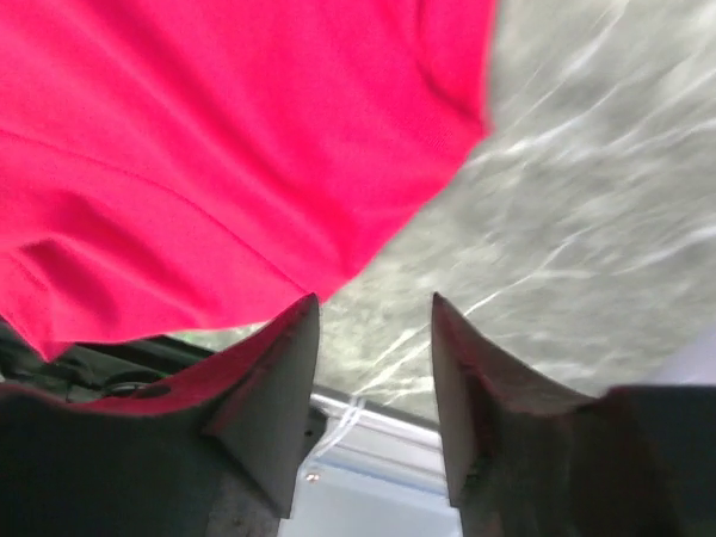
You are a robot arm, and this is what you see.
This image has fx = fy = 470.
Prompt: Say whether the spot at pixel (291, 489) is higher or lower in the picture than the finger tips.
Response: In the picture, the spot at pixel (291, 489) appears lower than the finger tips.

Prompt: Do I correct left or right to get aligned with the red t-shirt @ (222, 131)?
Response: From what I can see, left.

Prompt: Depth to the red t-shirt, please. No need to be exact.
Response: 192 mm.

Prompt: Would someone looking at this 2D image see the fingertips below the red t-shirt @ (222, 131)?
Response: Yes.

